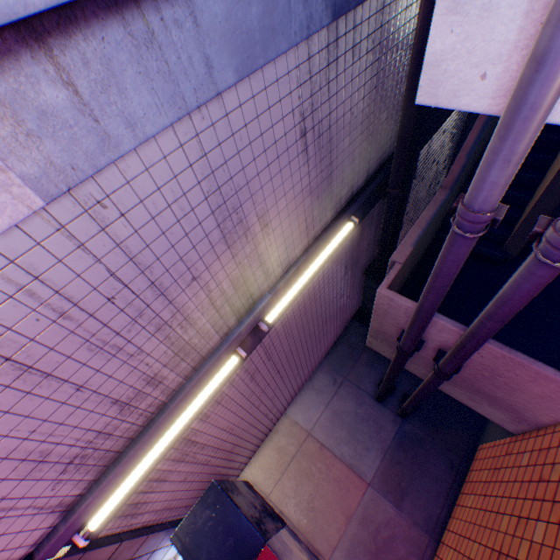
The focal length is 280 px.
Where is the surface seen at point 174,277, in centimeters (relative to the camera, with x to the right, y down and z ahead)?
(-83, -2, 222)

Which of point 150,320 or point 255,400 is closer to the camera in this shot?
point 150,320

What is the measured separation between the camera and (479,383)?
4.13 metres

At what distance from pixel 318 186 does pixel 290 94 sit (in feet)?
3.72

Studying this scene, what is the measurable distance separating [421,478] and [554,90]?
6.64m

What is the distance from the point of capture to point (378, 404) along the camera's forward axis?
647 centimetres

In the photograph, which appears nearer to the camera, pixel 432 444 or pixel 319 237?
pixel 319 237

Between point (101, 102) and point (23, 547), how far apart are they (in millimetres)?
3341

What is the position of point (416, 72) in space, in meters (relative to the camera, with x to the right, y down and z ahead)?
(1.61, -2.44, 3.28)

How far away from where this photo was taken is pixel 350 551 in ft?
16.9

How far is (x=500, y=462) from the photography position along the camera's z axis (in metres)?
4.49

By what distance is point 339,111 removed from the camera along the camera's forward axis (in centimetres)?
295

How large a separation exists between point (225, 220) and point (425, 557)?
672cm

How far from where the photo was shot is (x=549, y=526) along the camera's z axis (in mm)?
2873

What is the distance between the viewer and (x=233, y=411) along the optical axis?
4301 millimetres

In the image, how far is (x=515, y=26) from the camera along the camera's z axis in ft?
4.99

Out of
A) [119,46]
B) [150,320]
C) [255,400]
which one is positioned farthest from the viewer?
[255,400]

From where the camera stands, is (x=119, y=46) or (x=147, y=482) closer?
(x=119, y=46)

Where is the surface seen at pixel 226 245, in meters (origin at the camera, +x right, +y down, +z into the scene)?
(-0.48, -0.31, 2.52)

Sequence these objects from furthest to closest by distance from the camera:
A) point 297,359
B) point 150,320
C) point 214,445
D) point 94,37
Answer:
point 297,359 → point 214,445 → point 150,320 → point 94,37

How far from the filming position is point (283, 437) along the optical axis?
21.0 ft

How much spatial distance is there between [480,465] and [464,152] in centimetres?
563

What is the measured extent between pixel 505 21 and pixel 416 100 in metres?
0.58
